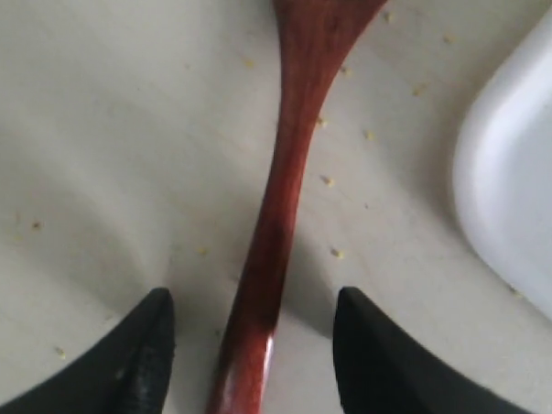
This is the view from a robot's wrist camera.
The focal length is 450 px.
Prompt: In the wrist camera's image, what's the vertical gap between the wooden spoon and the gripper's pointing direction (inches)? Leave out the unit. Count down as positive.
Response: -2.8

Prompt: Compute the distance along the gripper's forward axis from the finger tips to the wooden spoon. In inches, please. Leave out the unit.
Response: 0.8

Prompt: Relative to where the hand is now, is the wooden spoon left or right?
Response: right

